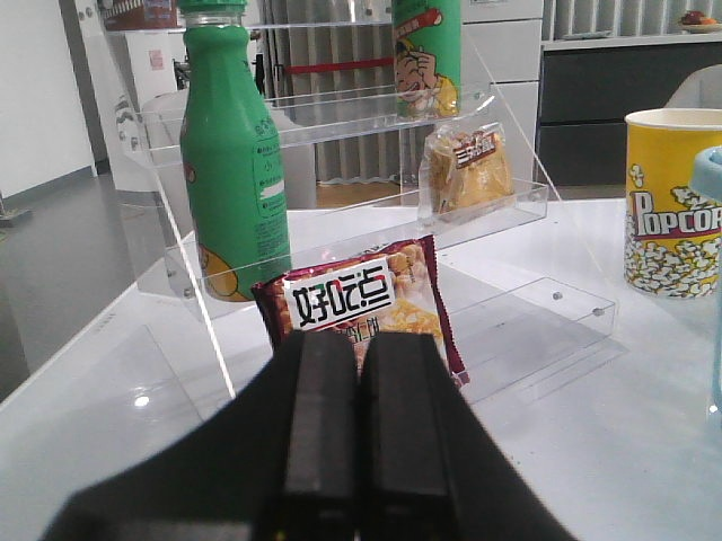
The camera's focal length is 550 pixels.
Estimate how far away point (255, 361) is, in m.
0.509
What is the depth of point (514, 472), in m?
0.076
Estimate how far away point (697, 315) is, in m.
0.538
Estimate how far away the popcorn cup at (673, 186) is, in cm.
57.9
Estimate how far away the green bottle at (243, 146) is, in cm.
35.8
